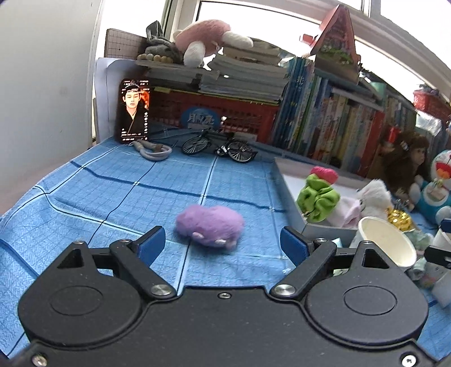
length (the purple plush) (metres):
0.079
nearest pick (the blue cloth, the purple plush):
purple plush
